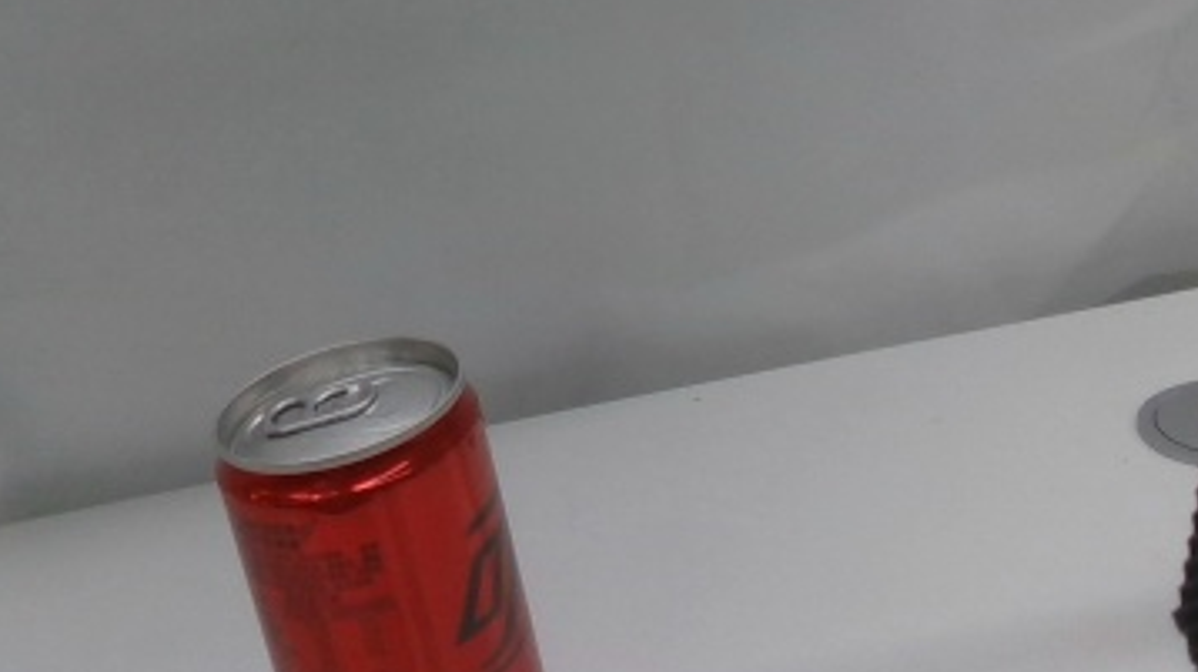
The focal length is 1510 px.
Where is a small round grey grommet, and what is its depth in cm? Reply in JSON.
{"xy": [1179, 416], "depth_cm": 52.2}
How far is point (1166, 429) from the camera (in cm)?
51.5
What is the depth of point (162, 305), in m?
0.617
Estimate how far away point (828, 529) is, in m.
0.499
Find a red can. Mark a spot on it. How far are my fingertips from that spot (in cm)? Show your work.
Where the fingertips would meet: pixel (591, 536), depth: about 11.9 cm
Red can: pixel (379, 553), depth: about 29.5 cm
Ahead = object depth - fingertip depth = 29.5 - 11.9 = 17.6 cm
Right of the fingertips: about -3.0 cm
Down from the fingertips: about 5.1 cm
Distance = sqrt(ahead^2 + right^2 + down^2) = sqrt(17.6^2 + (-3.0)^2 + 5.1^2) = 18.6 cm
